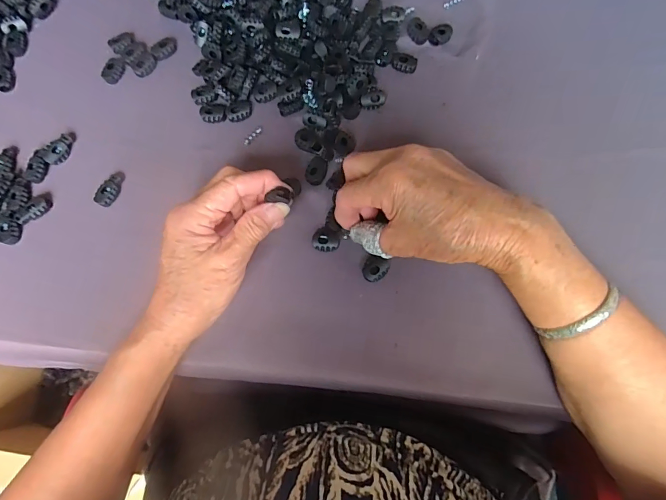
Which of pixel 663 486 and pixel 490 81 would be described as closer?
pixel 663 486

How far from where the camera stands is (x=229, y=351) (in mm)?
310

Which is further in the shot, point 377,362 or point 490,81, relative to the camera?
point 490,81

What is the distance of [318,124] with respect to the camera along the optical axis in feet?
1.139

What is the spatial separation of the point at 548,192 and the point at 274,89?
24.9 centimetres

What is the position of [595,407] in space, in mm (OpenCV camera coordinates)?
(168, 100, 258)

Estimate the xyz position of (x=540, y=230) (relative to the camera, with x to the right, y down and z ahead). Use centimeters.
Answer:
(12.5, -1.2, 24.5)

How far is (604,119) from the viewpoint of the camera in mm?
340

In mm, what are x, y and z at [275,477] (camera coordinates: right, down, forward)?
(-40, 160, 284)

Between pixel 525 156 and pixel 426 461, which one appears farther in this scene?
pixel 525 156

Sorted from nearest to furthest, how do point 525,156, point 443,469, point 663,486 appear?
1. point 663,486
2. point 443,469
3. point 525,156

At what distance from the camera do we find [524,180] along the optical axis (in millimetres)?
334

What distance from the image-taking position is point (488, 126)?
0.353 m

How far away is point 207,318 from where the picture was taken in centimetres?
27.3

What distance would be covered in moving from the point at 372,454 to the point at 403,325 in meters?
0.094

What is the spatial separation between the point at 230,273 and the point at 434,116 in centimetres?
22.8

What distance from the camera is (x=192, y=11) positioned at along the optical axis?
0.377m

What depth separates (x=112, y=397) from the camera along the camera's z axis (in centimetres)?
25.9

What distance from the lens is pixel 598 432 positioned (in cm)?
26.3

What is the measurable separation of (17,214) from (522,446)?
0.482 metres

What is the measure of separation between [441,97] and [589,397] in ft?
0.862

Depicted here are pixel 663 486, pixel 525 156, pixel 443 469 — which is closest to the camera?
pixel 663 486

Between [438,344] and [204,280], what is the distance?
175mm
